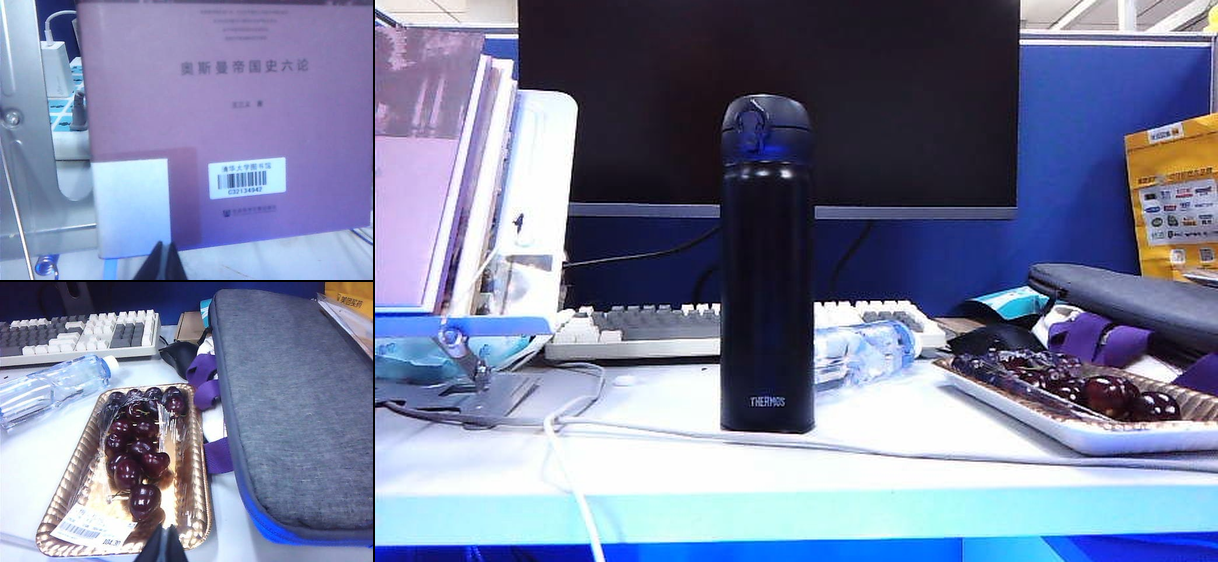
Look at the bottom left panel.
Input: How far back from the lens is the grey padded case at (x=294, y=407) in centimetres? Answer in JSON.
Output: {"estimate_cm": 24.3}
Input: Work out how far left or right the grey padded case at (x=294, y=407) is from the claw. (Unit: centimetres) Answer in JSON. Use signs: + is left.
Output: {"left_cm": -10.1}
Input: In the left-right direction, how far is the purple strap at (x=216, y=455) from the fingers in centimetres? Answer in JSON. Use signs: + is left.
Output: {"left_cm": -3.2}
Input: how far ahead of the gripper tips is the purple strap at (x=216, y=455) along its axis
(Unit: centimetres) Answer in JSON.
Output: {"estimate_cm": 14.7}
